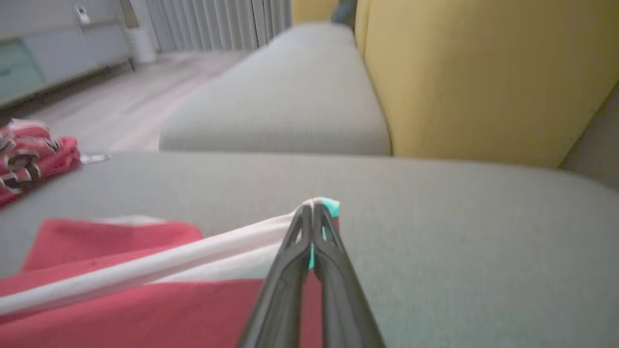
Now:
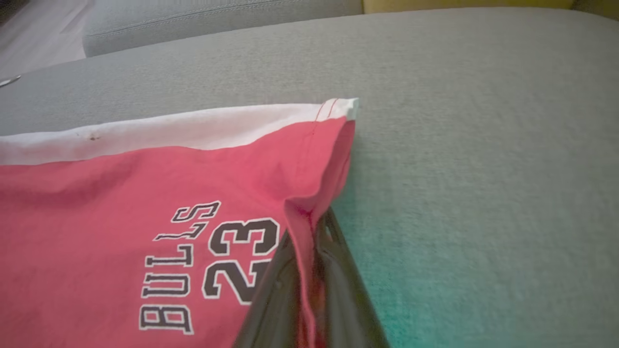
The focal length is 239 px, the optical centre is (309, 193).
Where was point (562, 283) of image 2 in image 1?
out of view
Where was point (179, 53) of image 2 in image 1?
[264, 168]
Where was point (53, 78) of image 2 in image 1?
[149, 165]
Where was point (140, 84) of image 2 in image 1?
[233, 188]
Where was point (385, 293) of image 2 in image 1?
out of view
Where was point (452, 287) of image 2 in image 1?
out of view
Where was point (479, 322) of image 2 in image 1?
out of view
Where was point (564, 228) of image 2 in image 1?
out of view
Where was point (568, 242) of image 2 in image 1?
out of view
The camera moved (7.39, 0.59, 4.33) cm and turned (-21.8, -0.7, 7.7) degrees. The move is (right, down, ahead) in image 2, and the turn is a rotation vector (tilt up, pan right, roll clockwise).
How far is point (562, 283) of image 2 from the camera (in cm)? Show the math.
Same point in image 1: out of view, so can't triangulate
Depth ≈ 11.6 cm
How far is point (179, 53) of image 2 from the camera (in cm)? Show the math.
Same point in image 1: (264, 168)
Lens distortion: small
With the camera's turn undone = (264, 168) rotated by (21.8, 0.7, -7.7) degrees = (252, 75)
Parallax in x = 252 - 179 = 73 px
Pixels from centre = 252 - 309 = -57 px
Depth = (focal length · move right - pixels from centre · move ahead) / parallax = (239 · 7.39 - (-57) · 4.33) / 73 = (1766.21 - (-246.81)) / 73 = 2013.02 / 73 = 27.6 cm
